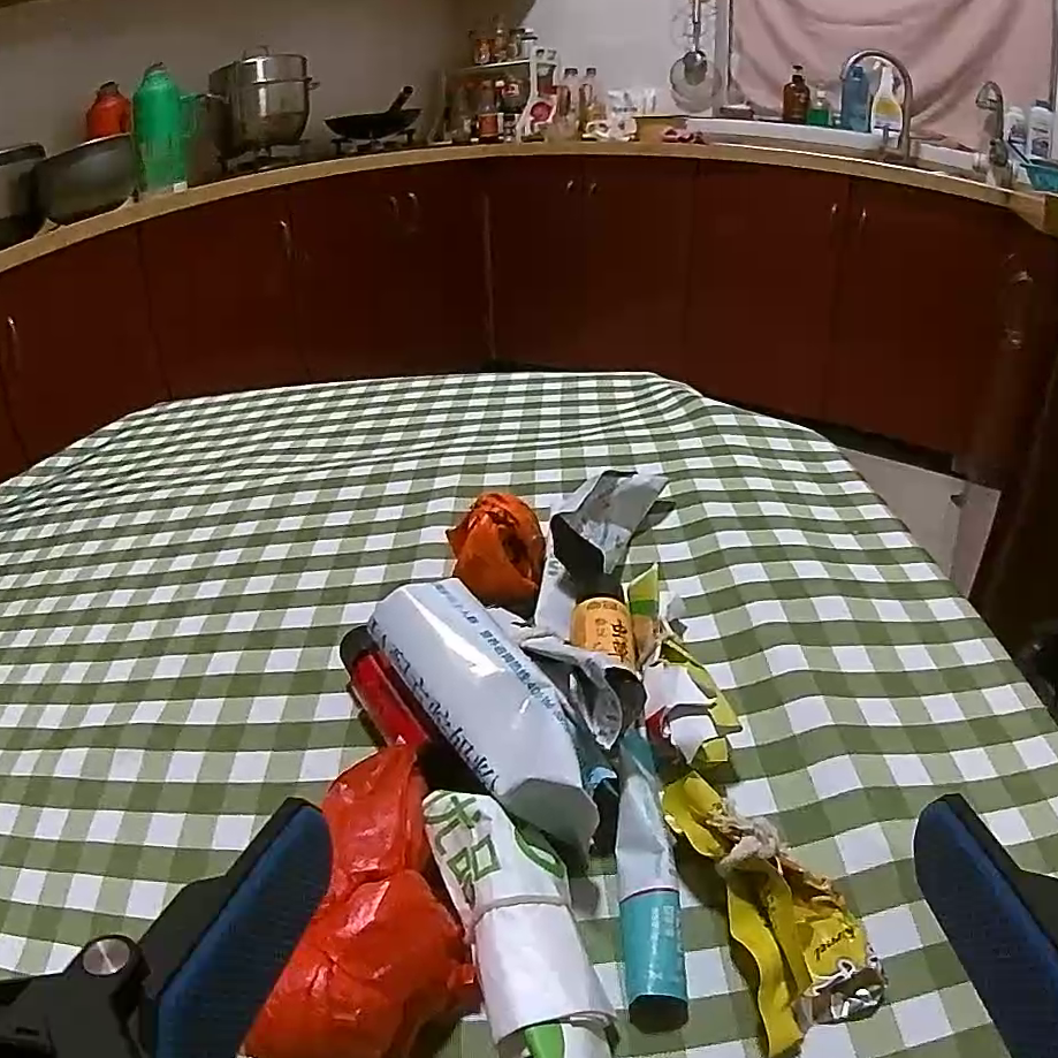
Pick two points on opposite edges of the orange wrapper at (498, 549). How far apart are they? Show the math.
Physical size ≈ 3.9 cm
Opposite edges: (451, 549), (545, 549)
Size in pixels = 545 − 451 = 94 px
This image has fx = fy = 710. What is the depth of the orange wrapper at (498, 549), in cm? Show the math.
Depth = focal length × physical size / size in pixels = 710 × 3.9 / 94 = 29.5 cm
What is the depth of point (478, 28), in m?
1.879
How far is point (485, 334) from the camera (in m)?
2.058
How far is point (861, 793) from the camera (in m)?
0.212
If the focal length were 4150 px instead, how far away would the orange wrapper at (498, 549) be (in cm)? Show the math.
Depth = focal length × physical size / size in pixels = 4150 × 3.9 / 94 = 172.2 cm
